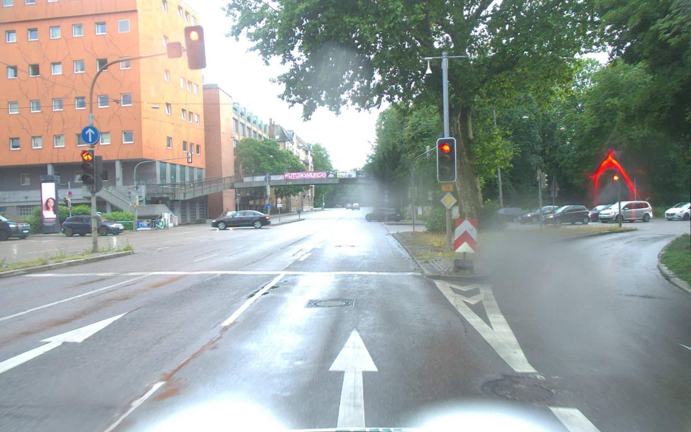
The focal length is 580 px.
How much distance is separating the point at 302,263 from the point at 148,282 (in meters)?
4.89

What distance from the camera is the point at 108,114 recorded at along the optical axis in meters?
65.5

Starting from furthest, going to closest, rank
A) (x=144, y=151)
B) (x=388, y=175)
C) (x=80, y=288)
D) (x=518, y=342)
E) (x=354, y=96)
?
(x=388, y=175)
(x=144, y=151)
(x=354, y=96)
(x=80, y=288)
(x=518, y=342)

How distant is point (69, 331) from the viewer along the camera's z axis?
7.35 meters

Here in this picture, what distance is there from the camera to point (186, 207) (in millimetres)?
75646

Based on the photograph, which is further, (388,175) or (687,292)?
(388,175)

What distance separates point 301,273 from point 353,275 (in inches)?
51.3

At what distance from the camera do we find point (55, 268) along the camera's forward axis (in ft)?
50.8

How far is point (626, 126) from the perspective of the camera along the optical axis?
14.8m

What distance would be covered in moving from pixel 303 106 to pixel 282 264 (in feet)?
39.1

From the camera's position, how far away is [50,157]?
218 feet

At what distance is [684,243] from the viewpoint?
22.4 meters

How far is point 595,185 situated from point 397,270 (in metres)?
57.6

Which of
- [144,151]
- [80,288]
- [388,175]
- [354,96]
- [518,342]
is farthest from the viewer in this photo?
[388,175]

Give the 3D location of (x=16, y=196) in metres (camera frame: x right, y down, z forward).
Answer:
(-38.62, -1.73, 67.10)

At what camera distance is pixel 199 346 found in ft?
21.3

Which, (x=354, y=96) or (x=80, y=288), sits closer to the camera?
(x=80, y=288)

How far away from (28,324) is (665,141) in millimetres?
15193

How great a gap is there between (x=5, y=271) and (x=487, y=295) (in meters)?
11.2

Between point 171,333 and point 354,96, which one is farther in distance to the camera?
point 354,96

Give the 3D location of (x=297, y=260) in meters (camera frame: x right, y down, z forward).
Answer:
(-1.56, 1.32, 16.81)

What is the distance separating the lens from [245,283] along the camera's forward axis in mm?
12080

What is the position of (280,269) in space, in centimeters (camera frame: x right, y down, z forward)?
(-175, 136, 1449)
